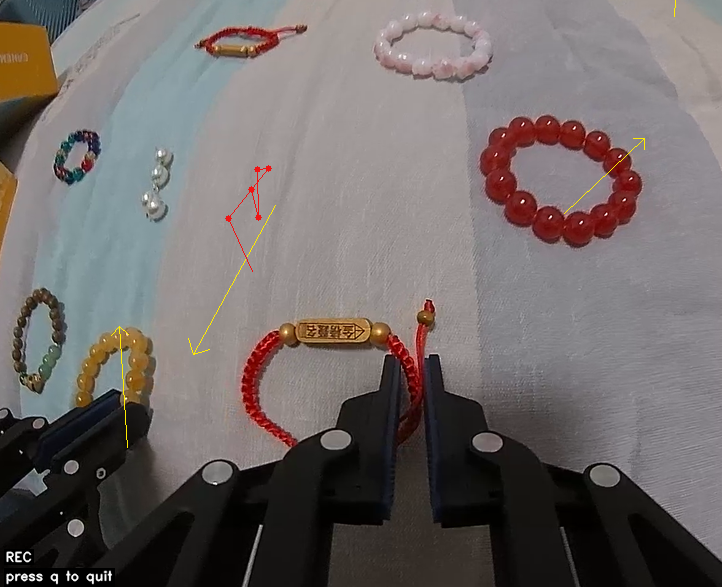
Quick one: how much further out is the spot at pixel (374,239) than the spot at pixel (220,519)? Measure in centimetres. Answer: 9.9 cm farther.
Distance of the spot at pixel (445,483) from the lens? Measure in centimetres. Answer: 7.0 cm.
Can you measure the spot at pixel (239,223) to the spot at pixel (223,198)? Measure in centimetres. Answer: It comes to 2.2 cm.
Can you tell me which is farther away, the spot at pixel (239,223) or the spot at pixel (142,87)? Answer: The spot at pixel (142,87), I'd say.
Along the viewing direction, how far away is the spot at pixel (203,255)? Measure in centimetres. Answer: Its depth is about 17.5 cm.
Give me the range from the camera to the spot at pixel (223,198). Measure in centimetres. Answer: Maybe 18.5 cm.
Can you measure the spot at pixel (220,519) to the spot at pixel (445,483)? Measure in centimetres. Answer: Somewhere around 4.6 cm.
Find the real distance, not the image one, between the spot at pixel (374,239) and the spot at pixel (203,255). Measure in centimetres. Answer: Best guess: 8.5 cm.
